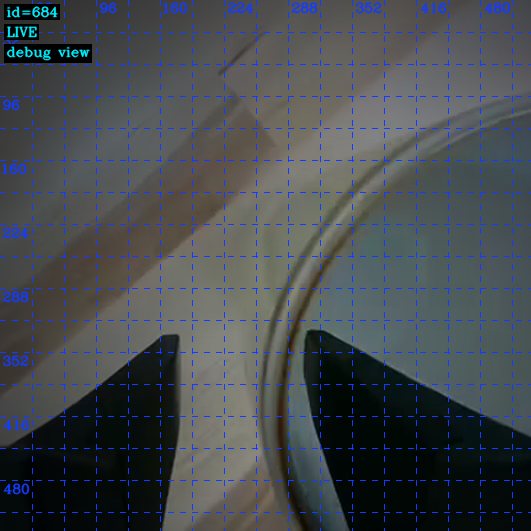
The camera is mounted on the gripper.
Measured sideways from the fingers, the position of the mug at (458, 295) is 91 mm right.
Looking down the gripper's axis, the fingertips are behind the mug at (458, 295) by 74 mm.
